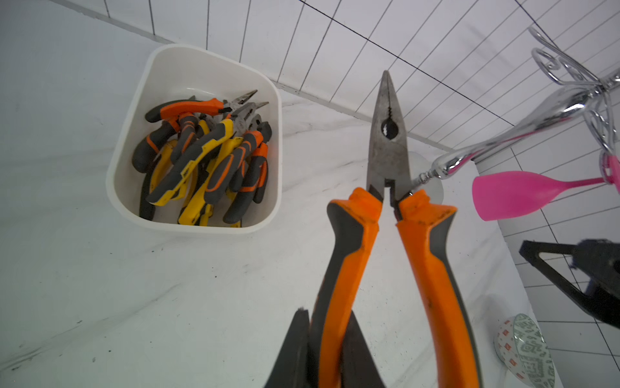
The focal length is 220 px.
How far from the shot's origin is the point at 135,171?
0.783 ft

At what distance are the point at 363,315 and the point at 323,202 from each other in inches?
7.01

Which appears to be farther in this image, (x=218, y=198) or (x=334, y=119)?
(x=334, y=119)

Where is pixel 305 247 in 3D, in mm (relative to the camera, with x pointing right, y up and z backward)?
(-22, -76, -334)

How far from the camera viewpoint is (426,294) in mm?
71

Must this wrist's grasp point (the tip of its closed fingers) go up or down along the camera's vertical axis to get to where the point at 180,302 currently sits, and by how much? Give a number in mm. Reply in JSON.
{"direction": "down", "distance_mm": 60}

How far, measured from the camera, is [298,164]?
1.276 feet

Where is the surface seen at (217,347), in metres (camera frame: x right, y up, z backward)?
(-0.114, -0.157, -0.239)

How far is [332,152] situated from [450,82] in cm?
33.1

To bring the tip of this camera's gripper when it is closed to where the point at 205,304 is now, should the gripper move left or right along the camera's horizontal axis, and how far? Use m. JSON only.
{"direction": "left", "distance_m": 0.132}

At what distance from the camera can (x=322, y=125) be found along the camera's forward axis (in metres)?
0.457

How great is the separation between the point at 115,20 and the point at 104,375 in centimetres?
43.8

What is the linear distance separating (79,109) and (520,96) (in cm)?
88.4

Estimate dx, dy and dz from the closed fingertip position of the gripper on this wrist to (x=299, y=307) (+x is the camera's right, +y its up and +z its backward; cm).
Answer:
(-2.9, -9.3, -20.0)

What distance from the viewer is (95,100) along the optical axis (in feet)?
0.900

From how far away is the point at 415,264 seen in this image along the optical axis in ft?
0.245

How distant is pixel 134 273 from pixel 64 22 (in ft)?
1.097

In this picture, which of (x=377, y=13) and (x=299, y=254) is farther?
(x=377, y=13)

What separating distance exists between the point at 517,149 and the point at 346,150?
60.1 centimetres

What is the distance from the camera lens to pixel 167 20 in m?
0.344

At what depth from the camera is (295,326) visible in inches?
3.22

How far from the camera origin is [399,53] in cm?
43.8

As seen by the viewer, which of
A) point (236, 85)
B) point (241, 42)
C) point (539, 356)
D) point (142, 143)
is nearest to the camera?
point (142, 143)

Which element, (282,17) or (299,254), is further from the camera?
(282,17)

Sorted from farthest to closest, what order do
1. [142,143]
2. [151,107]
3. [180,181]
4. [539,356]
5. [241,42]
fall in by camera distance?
[539,356] → [241,42] → [151,107] → [142,143] → [180,181]

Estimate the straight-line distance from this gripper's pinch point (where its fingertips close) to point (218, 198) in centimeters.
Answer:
17.4

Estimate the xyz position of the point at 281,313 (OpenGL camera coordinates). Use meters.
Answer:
(-0.051, -0.144, -0.282)
